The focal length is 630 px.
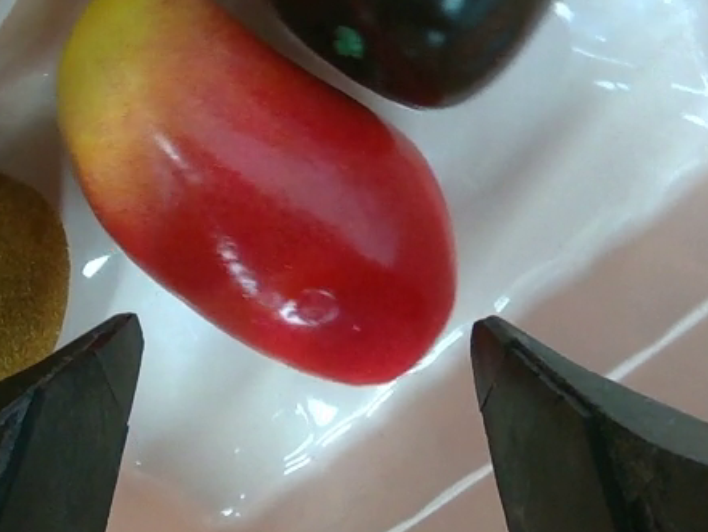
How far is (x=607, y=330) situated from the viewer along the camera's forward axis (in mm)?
207

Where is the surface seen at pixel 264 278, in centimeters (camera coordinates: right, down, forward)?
(-2.0, 0.3, 13.7)

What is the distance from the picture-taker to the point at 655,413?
0.302ft

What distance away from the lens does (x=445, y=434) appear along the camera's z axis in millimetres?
227

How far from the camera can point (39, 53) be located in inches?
5.88

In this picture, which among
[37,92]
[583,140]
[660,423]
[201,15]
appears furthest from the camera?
[583,140]

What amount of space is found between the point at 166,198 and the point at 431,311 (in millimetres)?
69

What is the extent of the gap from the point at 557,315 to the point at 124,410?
15.2cm

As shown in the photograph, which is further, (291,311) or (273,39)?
(273,39)

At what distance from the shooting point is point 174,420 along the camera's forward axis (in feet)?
0.71

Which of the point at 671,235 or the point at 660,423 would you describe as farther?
the point at 671,235

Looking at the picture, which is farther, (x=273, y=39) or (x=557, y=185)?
(x=557, y=185)

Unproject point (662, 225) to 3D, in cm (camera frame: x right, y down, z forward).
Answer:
(10.5, -1.4, 22.2)

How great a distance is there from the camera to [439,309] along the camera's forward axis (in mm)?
159

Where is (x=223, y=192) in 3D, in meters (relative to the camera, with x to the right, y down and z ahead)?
(-0.027, -0.015, 0.128)

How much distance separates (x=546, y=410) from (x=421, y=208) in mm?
59

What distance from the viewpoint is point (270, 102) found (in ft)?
0.43

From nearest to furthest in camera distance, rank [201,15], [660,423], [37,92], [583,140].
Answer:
[660,423] → [201,15] → [37,92] → [583,140]

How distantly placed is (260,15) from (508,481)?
12.5 centimetres

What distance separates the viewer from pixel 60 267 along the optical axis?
154mm

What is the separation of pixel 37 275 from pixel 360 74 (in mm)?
89

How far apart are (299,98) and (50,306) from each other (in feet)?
0.27

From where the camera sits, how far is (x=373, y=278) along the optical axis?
5.61 inches
